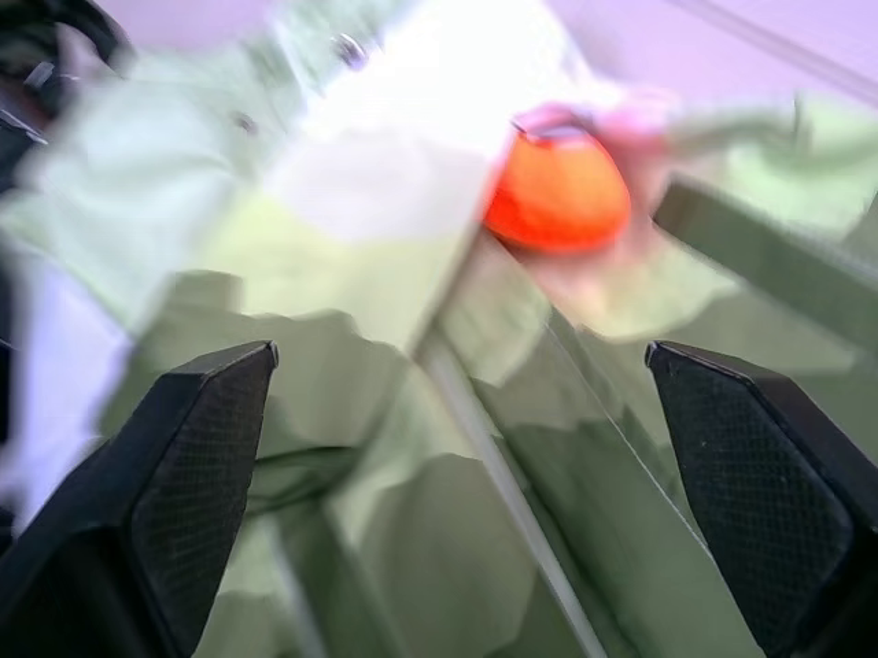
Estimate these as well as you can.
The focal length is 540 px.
The orange plush toy @ (563, 202) is at a depth of 20.4 centimetres.
Measured across, the orange plush toy @ (563, 202) comes to 5.1 centimetres.
